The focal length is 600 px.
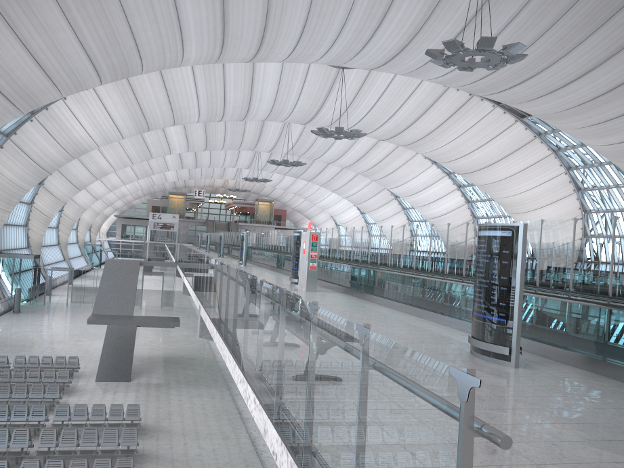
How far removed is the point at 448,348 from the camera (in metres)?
9.05

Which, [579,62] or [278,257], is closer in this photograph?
[278,257]

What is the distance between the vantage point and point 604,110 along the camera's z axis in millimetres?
34707

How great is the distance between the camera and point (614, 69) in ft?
104

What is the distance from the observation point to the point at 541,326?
9.10 metres

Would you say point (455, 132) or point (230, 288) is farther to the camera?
point (455, 132)

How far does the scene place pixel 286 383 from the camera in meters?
4.35

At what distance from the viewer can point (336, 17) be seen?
28725mm

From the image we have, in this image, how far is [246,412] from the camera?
22.7 m

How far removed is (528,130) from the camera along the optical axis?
48.1 m

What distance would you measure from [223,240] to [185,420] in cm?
2516

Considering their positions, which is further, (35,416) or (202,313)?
(35,416)

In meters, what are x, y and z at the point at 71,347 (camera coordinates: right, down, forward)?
(-13.10, 6.17, 32.52)

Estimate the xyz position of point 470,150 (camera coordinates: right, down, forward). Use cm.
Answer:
(1347, -714, 5131)

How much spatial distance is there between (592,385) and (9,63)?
1019 inches

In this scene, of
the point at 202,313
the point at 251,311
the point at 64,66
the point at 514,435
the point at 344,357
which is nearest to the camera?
the point at 344,357

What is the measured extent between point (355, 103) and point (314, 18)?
19.2 metres

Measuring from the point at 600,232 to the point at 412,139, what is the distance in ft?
141

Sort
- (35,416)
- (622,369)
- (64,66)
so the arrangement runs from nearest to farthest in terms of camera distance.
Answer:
1. (622,369)
2. (35,416)
3. (64,66)

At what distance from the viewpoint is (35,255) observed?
49324mm

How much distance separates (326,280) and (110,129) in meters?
30.2

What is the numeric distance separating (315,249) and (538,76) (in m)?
21.3

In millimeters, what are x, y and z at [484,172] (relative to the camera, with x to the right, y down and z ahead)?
(15299, -5455, 53462)
